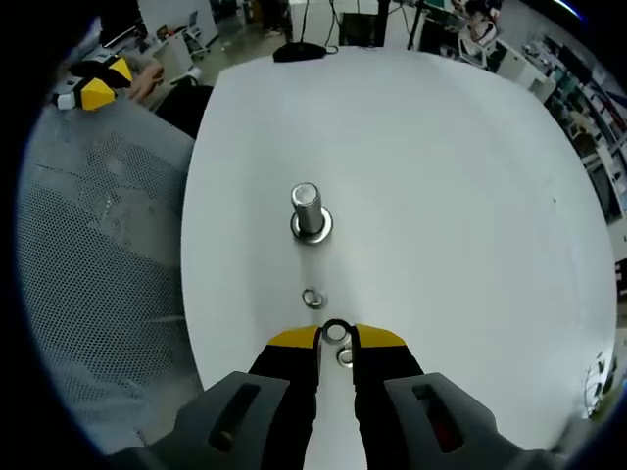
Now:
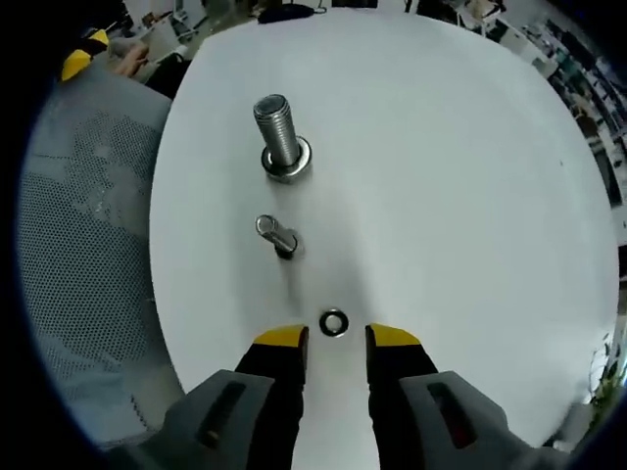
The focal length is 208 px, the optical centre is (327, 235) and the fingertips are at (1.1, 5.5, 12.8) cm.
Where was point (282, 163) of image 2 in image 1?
[308, 231]
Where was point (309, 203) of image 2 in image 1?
[330, 261]
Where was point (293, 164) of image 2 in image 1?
[317, 232]
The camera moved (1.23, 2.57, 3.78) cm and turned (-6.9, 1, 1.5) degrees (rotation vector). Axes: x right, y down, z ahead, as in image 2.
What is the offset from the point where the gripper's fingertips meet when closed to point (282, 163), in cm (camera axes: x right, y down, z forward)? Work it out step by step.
Same point in image 1: (308, 231)
Lens distortion: too large to triangulate
Depth by eye ≈ 13.3 cm
Right of the camera ≈ -3.0 cm
Down from the camera ≈ -4.9 cm
Offset = (right, down, depth) - fingertips = (-3.0, -4.9, 13.3) - (1.1, 5.5, 12.8) = (-4.1, -10.4, 0.5) cm
Would closing now pinch that exact spot? no
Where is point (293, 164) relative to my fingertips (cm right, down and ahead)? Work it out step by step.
Same point in image 1: (317, 232)
Lens distortion: too large to triangulate
Depth by eye ≈ 13.7 cm
Right of the camera ≈ -2.4 cm
Down from the camera ≈ -4.9 cm
Offset = (right, down, depth) - fingertips = (-2.4, -4.9, 13.7) - (1.1, 5.5, 12.8) = (-3.5, -10.4, 0.9) cm
Would closing now pinch that exact spot? no
